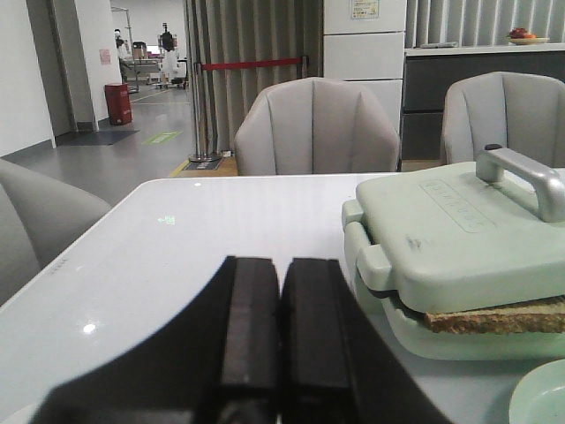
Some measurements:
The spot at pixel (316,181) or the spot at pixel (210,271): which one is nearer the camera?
From the camera's viewpoint, the closer of the spot at pixel (316,181) and the spot at pixel (210,271) is the spot at pixel (210,271).
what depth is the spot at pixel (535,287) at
The distance from the camera to the spot at pixel (535,287) is 32.6 cm.
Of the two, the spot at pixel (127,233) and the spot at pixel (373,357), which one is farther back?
Ranking the spot at pixel (127,233) and the spot at pixel (373,357) by depth, the farther comes out as the spot at pixel (127,233).
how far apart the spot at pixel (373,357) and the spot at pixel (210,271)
In the real scene, the spot at pixel (373,357) and the spot at pixel (210,271) are separated by 49.4 cm, point to point.
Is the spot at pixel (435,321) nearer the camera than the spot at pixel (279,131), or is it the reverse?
Between the spot at pixel (435,321) and the spot at pixel (279,131), the one that comes first in depth is the spot at pixel (435,321).
